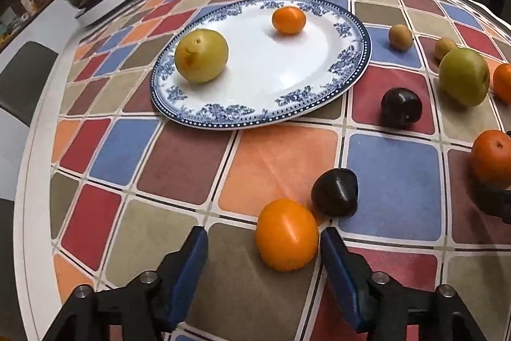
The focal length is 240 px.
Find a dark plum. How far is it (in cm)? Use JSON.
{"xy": [336, 192], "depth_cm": 11.7}
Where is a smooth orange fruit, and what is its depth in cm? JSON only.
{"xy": [287, 234], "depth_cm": 10.9}
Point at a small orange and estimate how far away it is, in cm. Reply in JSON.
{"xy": [289, 19], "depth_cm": 20.0}
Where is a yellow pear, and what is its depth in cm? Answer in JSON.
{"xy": [201, 56], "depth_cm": 16.9}
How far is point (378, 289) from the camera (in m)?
0.07
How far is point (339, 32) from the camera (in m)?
0.20
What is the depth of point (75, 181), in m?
0.19
